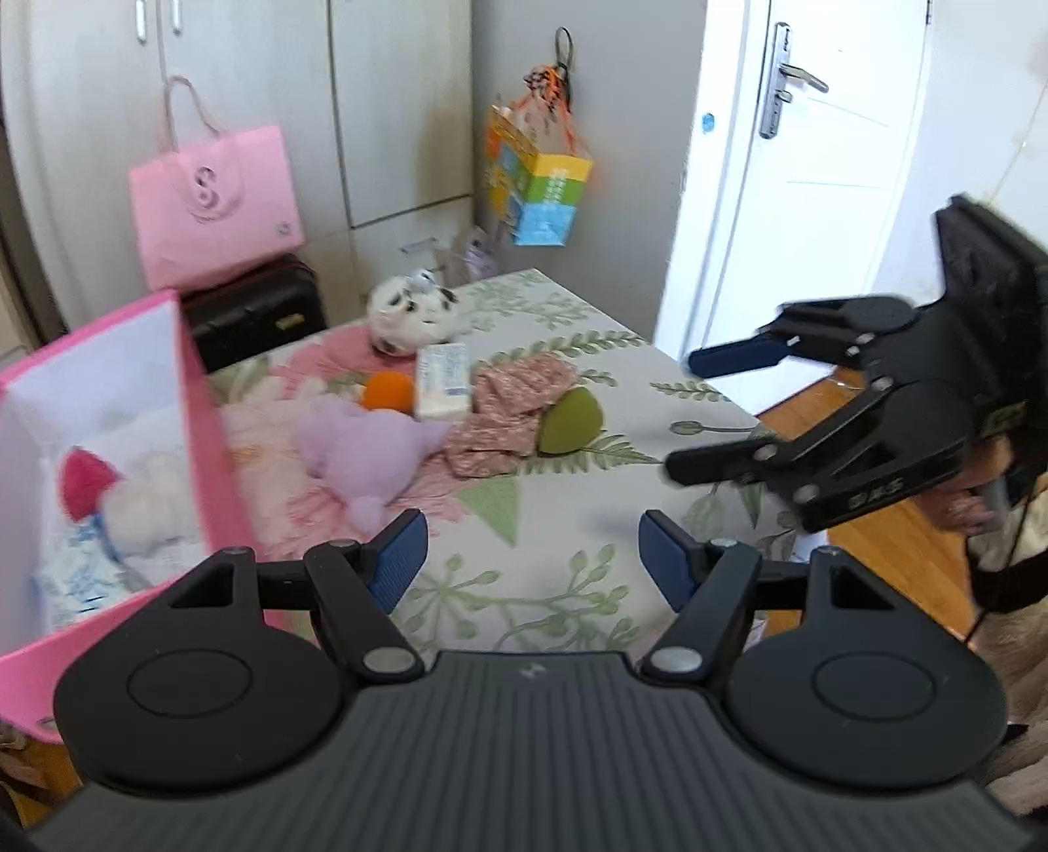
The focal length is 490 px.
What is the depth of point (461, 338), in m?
0.456
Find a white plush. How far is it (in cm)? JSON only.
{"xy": [147, 510], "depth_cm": 23.7}
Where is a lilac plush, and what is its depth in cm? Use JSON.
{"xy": [369, 457], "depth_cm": 30.1}
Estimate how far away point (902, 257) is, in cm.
113.2
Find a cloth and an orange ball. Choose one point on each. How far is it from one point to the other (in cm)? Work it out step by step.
Cloth: at (492, 439), depth ≈ 32.4 cm
Orange ball: at (387, 388), depth ≈ 34.6 cm
Difference across the image ≈ 8.6 cm
Depth difference = 34.6 − 32.4 = 2.2 cm
Distance = √(difference across the image² + depth difference²) = √(8.6² + 2.2²) = 8.9 cm
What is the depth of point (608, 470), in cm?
34.3
